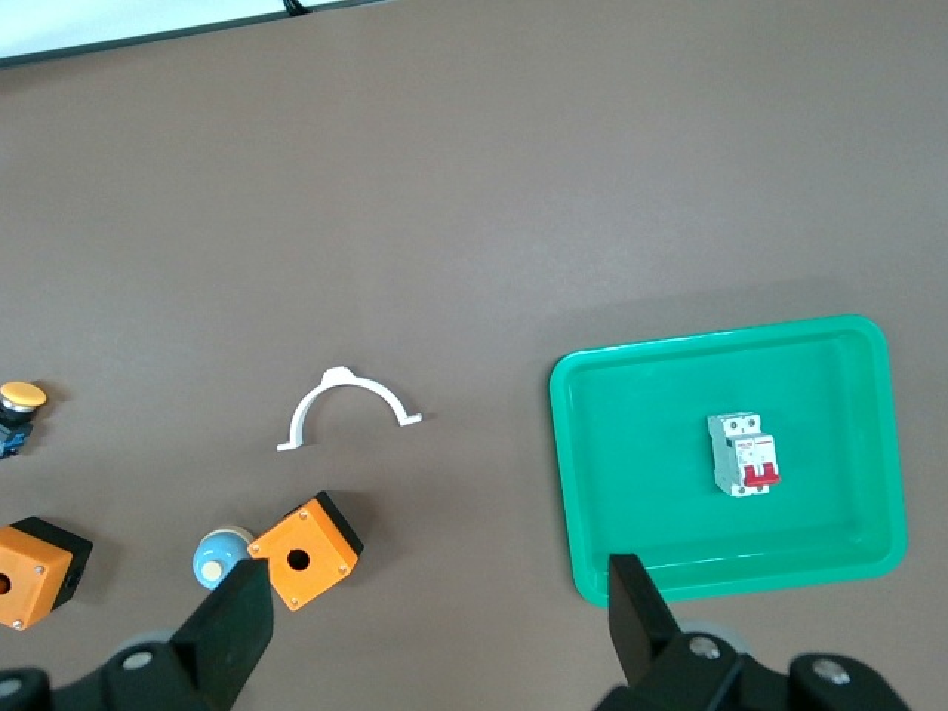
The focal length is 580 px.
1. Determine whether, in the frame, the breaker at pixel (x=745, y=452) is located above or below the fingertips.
above
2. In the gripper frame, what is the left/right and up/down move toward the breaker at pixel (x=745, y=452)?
right 26.2 cm, down 7.0 cm
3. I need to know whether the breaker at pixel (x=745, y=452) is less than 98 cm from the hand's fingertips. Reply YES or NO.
YES
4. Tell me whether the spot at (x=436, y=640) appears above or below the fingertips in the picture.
below
